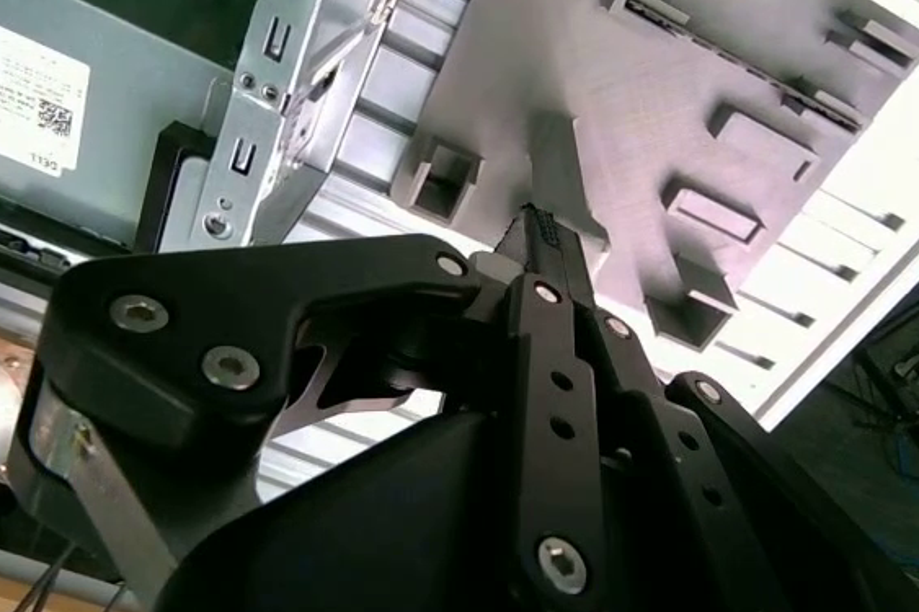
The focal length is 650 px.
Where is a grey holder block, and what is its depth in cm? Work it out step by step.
Pixel: (692, 322)
Edges: (666, 337), (715, 271)
Span in pixels = √((715 - 666)² + (337 - 271)²) = 82 px
Real span ≈ 5.0 cm
Depth = focal length · real span / span in pixels = 650 · 5.0 / 82 = 39.6 cm
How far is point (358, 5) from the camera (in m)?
0.225
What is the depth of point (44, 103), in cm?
20.1
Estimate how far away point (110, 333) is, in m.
0.071
